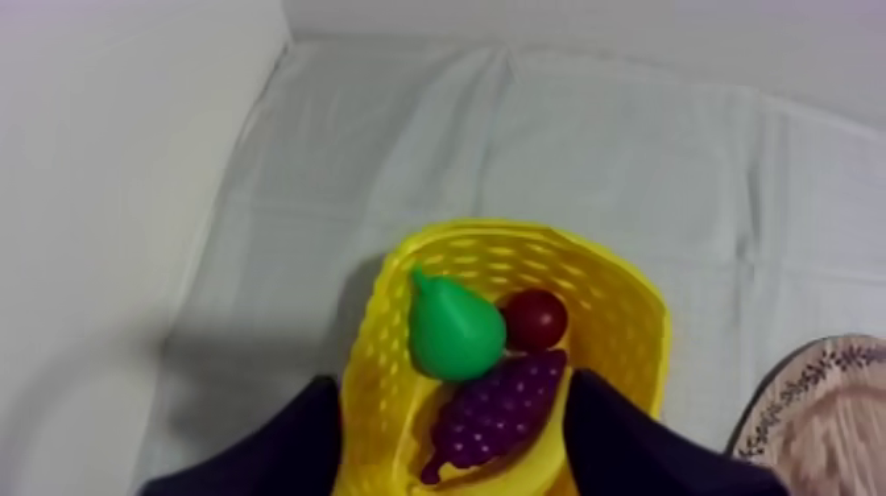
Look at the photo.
The camera sees the yellow basket at a depth of 31.1 centimetres.
The small red fruit has a width of 4.6 centimetres.
In camera coordinates, the green pear has a depth of 33.6 centimetres.
